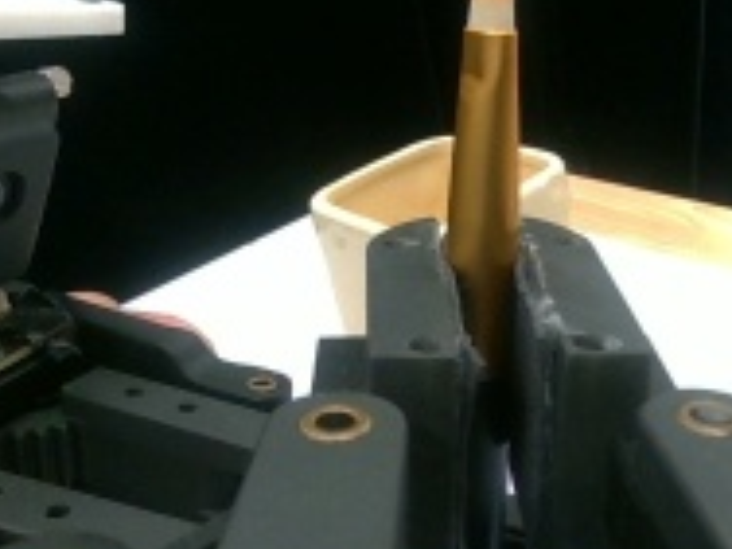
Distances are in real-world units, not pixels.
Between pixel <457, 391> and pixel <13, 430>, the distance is 8.6 cm.
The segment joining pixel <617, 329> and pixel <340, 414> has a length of 2.9 cm.
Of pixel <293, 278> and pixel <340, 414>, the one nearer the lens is pixel <340, 414>.
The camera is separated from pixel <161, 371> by 15.6 cm.
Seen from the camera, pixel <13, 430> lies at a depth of 13.7 cm.
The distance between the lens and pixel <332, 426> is 7.5 cm.
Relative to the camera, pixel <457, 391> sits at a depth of 8.3 cm.
